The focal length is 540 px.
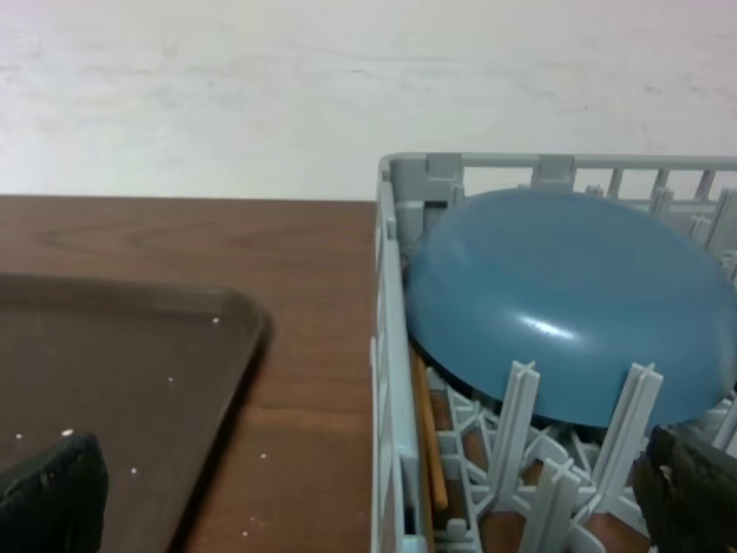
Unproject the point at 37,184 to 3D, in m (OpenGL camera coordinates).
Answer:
(-0.382, 0.106, -0.618)

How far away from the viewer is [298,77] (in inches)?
21.91

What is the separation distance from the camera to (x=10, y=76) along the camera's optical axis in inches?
22.07

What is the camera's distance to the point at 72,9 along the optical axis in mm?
530

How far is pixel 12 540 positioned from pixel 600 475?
0.258 meters

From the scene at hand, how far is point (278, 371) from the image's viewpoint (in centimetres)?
36.8

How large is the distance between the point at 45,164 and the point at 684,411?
0.652 meters

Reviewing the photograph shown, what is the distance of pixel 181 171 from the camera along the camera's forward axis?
607mm

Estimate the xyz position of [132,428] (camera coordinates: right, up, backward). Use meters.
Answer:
(-0.139, -0.090, -0.317)

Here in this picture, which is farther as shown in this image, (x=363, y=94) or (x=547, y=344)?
(x=363, y=94)

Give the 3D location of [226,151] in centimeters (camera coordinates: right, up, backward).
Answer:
(-15.6, 13.8, -59.5)

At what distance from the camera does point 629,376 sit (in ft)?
0.781

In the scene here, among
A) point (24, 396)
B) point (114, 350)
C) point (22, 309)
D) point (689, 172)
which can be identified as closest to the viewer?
point (24, 396)

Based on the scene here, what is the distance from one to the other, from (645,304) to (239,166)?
45.9 cm

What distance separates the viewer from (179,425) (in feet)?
1.049

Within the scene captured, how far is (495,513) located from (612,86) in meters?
0.465

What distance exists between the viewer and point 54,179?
614 millimetres

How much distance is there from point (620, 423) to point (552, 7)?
43.0cm

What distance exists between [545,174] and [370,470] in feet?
0.963

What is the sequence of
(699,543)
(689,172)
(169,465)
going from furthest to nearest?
1. (689,172)
2. (169,465)
3. (699,543)

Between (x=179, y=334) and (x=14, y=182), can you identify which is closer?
(x=179, y=334)

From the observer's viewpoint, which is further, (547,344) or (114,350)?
(114,350)

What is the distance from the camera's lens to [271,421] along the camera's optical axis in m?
0.329
